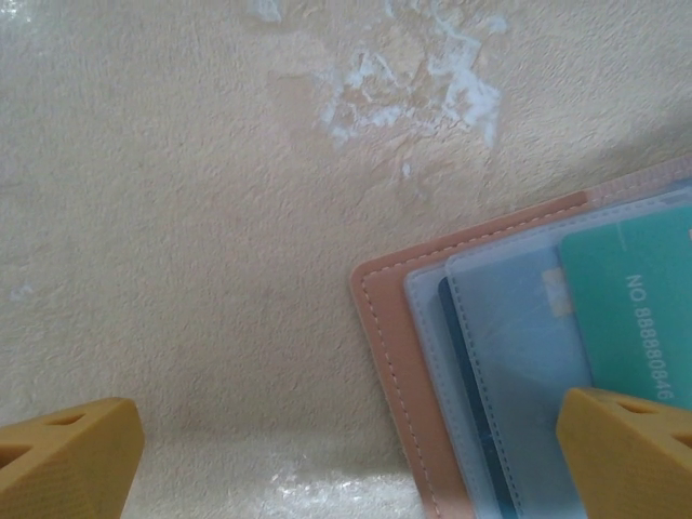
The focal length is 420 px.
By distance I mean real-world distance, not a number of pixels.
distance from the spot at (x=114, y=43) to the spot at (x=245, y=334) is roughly 7.5 centimetres
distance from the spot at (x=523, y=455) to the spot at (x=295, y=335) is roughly 6.0 centimetres
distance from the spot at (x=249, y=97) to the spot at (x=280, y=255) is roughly 3.8 centimetres
